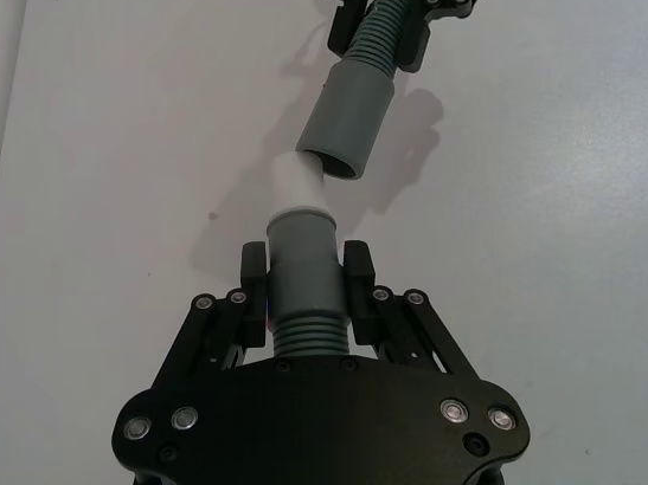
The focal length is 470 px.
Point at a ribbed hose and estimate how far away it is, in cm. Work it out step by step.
Pixel: (307, 336)
Opposite edges: (274, 337), (346, 334)
Size in the image = sqrt((346 - 274)^2 + (337 - 334)^2) = 72 px
True size ≈ 2.0 cm
Distance from the camera = focal length * true size / size in the image = 470 * 2.0 / 72 = 13.1 cm
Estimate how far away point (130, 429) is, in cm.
9.0
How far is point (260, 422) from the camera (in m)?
0.090
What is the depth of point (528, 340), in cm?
17.7
